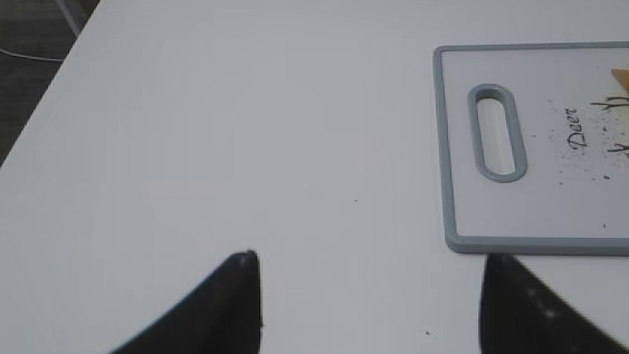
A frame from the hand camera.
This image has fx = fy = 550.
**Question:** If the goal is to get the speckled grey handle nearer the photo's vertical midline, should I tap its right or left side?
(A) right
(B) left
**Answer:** A

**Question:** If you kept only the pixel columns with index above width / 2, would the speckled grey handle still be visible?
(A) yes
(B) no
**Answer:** A

